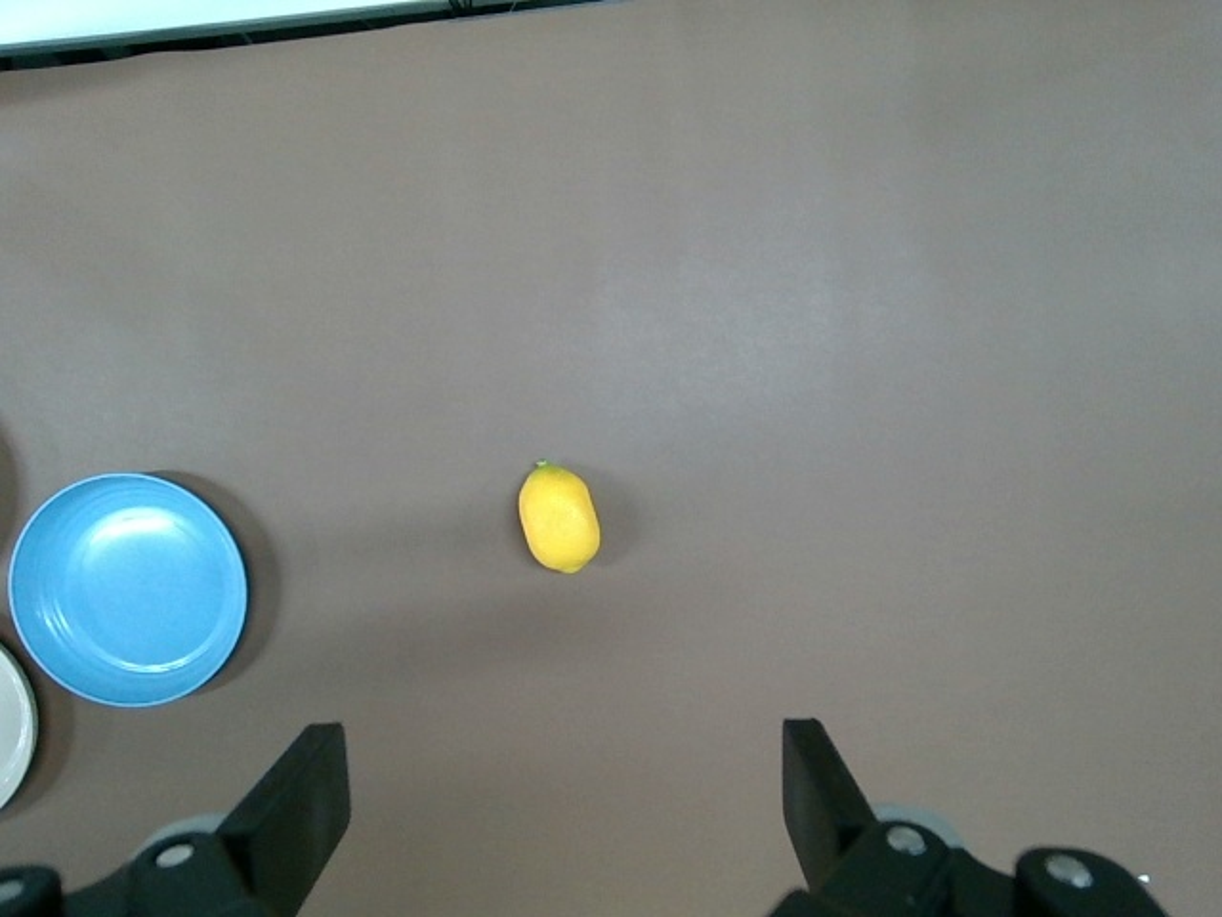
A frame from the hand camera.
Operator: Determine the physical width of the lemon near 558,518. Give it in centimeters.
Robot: 5.9 cm.
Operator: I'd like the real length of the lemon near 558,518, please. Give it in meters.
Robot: 0.092 m.
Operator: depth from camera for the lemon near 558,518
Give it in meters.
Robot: 0.573 m.
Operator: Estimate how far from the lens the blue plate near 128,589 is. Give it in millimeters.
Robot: 622 mm.
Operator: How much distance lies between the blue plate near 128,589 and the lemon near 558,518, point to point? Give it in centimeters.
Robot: 37.8 cm.
